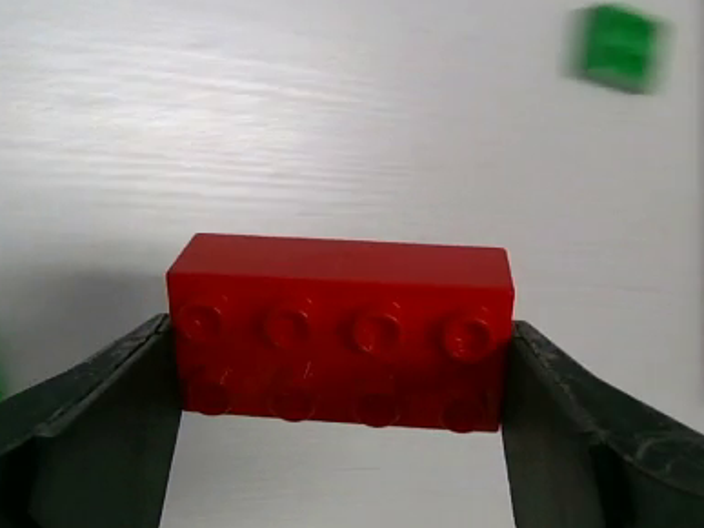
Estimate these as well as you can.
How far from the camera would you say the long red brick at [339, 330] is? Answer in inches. about 5.2in
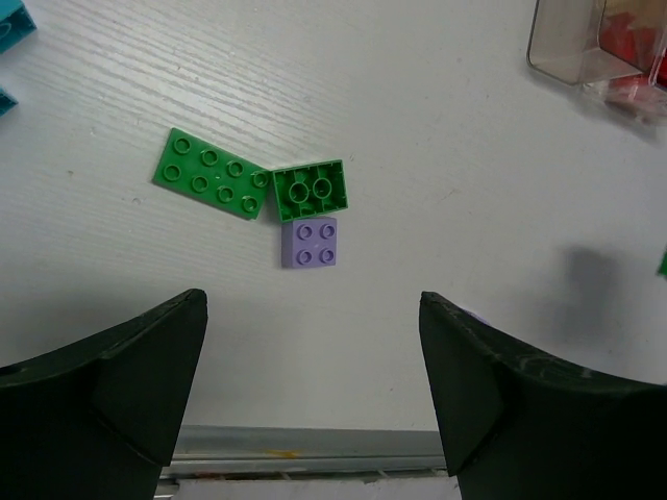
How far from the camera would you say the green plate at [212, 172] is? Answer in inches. about 9.3in
